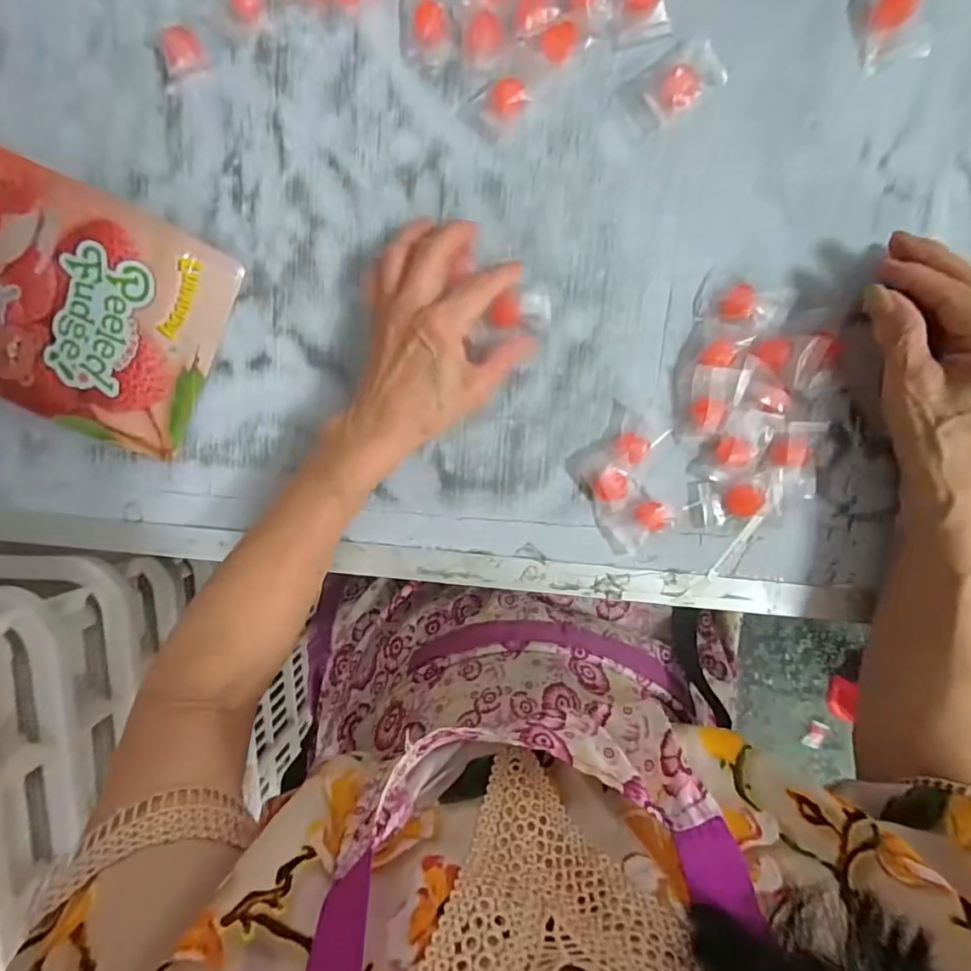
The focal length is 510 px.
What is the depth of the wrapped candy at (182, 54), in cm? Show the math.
Opposite edges: (172, 24), (187, 78)
Physical span ~ 3.8 cm
Span in pixels = sqrt((187 - 172)**2 + (78 - 24)**2) = 56 px
Distance = focal length * physical span / span in pixels = 510 * 3.8 / 56 = 34.6 cm
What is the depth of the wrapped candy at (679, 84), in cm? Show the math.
Opposite edges: (629, 114), (715, 52)
Physical span ~ 6.7 cm
Span in pixels = sqrt((715 - 629)**2 + (114 - 52)**2) = 106 px
Distance = focal length * physical span / span in pixels = 510 * 6.7 / 106 = 32.2 cm
